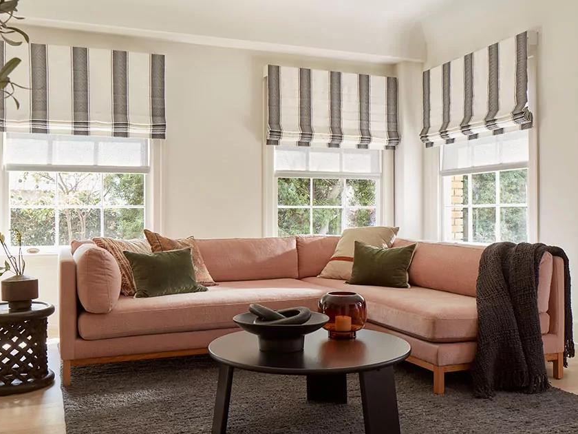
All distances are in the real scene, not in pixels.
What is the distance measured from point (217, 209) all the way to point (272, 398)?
2.68m

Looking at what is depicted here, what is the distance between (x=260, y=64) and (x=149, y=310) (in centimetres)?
299

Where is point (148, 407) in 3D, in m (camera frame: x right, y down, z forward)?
(-0.71, 0.96, 2.98)

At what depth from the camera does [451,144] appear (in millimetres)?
5721

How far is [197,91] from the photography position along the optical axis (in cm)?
543

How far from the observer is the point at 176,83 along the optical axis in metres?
5.36

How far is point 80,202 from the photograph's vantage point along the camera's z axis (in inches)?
204

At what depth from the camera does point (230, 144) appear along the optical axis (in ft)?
18.2

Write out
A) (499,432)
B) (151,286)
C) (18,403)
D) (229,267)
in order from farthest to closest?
1. (229,267)
2. (151,286)
3. (18,403)
4. (499,432)

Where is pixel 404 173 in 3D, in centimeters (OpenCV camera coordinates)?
(118, -45, 601)

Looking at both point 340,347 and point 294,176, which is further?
point 294,176

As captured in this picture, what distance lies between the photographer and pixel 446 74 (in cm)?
557

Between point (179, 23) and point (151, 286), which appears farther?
point (179, 23)

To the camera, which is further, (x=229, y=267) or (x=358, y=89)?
(x=358, y=89)

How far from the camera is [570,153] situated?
14.3 feet

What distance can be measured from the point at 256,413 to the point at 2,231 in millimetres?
3174

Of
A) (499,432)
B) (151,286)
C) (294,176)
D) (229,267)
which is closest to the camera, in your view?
(499,432)

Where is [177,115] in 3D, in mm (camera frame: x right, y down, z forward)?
(-1009, -922, 5361)

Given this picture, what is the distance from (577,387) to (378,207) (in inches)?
126

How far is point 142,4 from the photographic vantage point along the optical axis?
4984 millimetres

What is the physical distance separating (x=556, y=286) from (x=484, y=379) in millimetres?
795

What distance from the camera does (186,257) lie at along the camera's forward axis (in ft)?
13.4

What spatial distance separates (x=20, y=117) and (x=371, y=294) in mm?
3170
